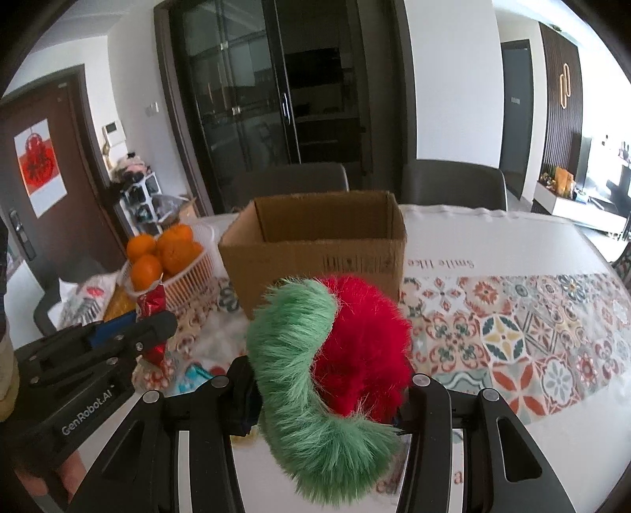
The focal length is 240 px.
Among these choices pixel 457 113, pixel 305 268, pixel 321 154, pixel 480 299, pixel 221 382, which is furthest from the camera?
pixel 321 154

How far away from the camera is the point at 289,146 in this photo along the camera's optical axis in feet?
4.62

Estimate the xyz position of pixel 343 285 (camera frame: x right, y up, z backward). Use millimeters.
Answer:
(9, -5, -90)

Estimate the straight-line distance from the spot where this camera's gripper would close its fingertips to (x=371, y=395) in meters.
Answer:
0.06

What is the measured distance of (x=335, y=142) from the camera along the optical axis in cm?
156.7

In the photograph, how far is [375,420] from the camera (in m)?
0.07

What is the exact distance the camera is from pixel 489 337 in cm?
29.9

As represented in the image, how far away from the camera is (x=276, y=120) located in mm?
1307

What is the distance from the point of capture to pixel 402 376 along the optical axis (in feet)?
0.26

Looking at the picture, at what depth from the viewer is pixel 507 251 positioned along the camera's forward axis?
0.44 metres

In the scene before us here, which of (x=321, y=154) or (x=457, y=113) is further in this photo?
(x=321, y=154)

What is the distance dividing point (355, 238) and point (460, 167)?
500 millimetres

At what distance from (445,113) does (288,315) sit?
151.5 centimetres

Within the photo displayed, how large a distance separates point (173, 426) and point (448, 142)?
1.59 m

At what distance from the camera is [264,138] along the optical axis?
54.92 inches

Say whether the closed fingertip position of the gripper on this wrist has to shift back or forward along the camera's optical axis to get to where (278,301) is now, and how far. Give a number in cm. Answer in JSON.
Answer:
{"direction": "back", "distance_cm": 5.0}

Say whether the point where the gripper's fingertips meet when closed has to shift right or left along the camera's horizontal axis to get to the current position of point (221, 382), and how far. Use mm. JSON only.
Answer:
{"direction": "left", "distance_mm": 37}

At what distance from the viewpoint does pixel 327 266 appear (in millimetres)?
282

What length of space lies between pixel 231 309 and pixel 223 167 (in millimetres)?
1514

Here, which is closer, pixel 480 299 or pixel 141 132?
pixel 480 299

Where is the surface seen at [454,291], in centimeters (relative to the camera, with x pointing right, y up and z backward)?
(23.8, -3.5, -38.0)

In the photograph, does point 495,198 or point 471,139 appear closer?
point 495,198

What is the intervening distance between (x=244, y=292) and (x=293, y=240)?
0.481 ft

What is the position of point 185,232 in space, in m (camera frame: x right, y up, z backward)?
(-0.322, 0.096, -0.520)

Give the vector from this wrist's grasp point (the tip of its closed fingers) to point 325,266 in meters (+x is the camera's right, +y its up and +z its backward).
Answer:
(0.007, 0.043, -0.153)

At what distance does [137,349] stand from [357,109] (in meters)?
1.72

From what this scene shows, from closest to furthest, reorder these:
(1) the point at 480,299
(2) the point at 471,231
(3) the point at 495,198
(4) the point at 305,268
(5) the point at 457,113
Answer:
(4) the point at 305,268 < (1) the point at 480,299 < (2) the point at 471,231 < (3) the point at 495,198 < (5) the point at 457,113
